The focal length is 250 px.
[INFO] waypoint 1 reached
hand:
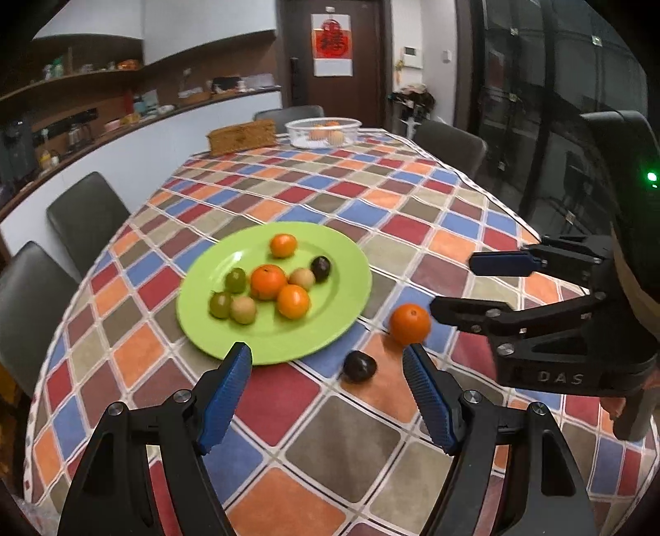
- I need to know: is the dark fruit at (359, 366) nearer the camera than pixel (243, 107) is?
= yes
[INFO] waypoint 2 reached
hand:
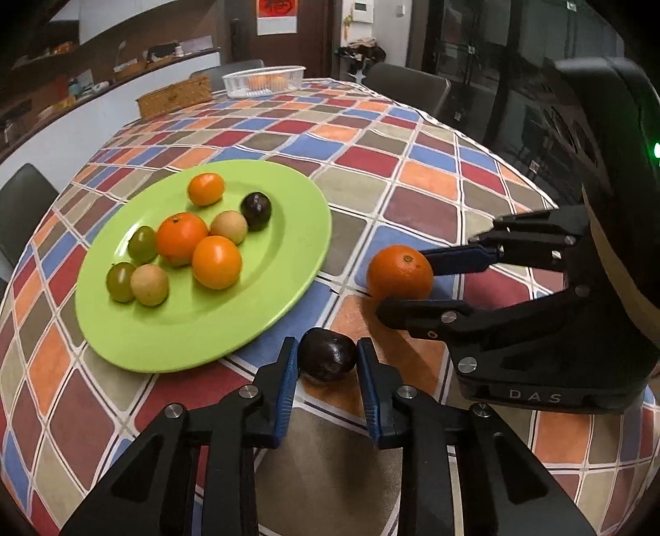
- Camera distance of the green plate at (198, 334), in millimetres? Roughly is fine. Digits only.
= 121
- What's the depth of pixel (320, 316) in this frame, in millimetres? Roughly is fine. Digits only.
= 149
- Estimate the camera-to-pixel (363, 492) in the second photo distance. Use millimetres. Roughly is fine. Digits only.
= 89
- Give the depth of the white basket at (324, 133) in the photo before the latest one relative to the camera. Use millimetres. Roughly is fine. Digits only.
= 727
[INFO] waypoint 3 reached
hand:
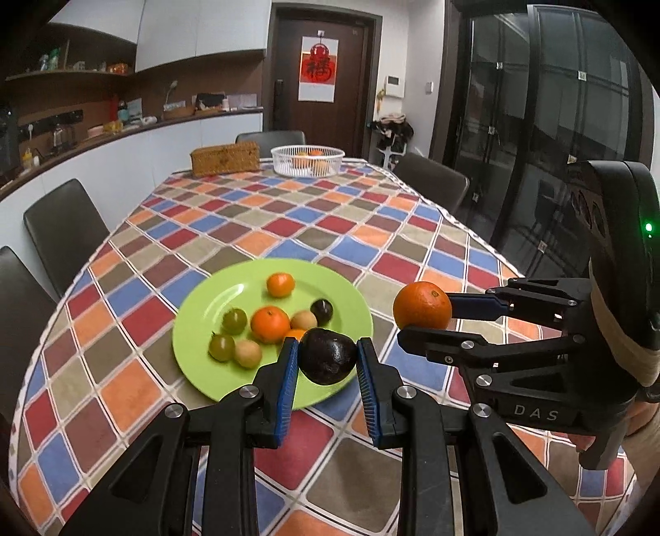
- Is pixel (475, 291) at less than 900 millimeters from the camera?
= yes
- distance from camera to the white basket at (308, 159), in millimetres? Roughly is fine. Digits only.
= 710
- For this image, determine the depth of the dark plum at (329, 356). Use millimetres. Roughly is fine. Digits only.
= 109
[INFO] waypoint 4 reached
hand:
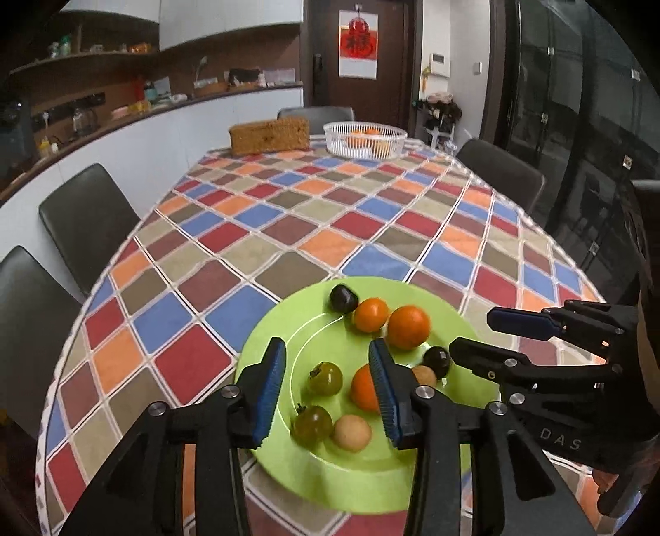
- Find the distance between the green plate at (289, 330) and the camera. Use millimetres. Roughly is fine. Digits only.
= 226
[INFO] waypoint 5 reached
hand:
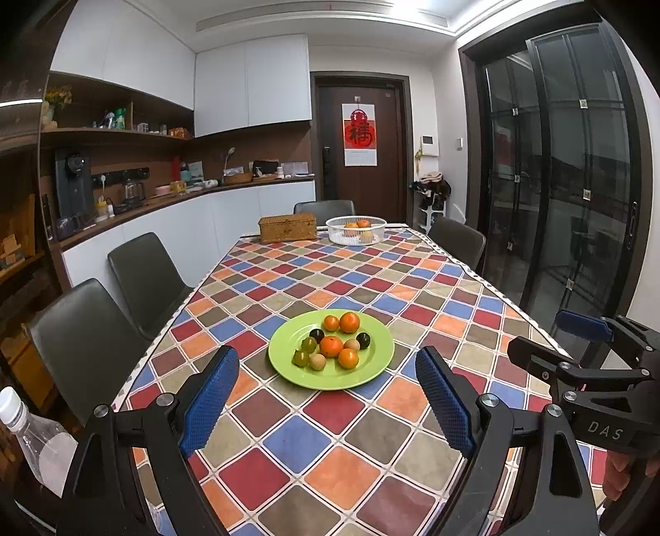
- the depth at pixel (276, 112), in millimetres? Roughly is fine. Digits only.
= 1697
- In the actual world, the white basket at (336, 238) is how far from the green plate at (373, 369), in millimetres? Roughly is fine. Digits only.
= 722
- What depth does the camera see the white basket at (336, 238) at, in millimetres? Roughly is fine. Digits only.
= 1028
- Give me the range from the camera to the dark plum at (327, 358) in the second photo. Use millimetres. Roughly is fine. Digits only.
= 109
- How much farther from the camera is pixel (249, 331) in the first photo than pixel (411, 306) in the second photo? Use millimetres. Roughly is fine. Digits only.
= 117
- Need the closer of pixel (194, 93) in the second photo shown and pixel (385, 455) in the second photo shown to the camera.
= pixel (385, 455) in the second photo shown
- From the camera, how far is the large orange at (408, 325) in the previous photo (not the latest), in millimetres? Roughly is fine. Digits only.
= 197
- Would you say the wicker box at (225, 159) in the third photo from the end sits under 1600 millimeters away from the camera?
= yes
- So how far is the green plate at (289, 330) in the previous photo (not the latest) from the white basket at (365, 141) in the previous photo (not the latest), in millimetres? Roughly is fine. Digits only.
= 614
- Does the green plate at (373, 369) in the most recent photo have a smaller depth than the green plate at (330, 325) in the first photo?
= no
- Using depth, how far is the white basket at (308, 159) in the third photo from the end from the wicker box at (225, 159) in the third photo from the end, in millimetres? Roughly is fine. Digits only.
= 314
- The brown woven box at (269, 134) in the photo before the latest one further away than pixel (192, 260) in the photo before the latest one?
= yes
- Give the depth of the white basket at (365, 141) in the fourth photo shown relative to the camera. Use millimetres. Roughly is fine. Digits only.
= 632
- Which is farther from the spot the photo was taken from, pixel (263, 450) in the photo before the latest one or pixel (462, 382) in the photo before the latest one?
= pixel (462, 382) in the photo before the latest one
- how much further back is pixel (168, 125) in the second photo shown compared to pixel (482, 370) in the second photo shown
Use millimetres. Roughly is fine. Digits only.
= 381
